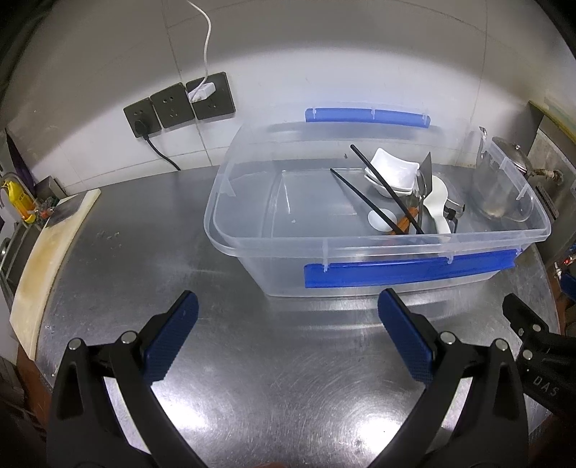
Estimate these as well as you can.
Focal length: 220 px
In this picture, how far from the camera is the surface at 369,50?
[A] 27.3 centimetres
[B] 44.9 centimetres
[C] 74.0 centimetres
[A] 27.3 centimetres
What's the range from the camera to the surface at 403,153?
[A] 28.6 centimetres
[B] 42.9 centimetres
[B] 42.9 centimetres
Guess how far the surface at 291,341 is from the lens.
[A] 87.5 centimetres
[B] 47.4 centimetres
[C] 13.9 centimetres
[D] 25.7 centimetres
[D] 25.7 centimetres
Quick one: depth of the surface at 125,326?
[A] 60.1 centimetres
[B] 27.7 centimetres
[B] 27.7 centimetres
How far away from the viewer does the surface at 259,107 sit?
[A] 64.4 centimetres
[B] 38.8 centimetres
[B] 38.8 centimetres
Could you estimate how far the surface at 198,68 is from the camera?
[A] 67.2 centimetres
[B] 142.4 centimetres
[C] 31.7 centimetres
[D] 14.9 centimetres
[C] 31.7 centimetres
